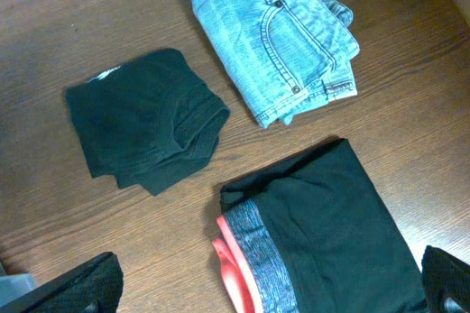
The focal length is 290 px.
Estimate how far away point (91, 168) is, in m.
0.332
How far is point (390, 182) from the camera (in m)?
0.367
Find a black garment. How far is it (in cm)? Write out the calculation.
Location: (149, 114)
Edges: (84, 152), (217, 97)
Size in pixels = √((217 − 84)² + (152 − 97)²) = 144 px
Actual size ≈ 16.3 cm
Depth = focal length × actual size ÷ size in pixels = 290 × 16.3 ÷ 144 = 32.8 cm
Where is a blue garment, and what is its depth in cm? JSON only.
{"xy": [285, 44], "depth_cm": 35.0}
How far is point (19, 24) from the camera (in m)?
0.384
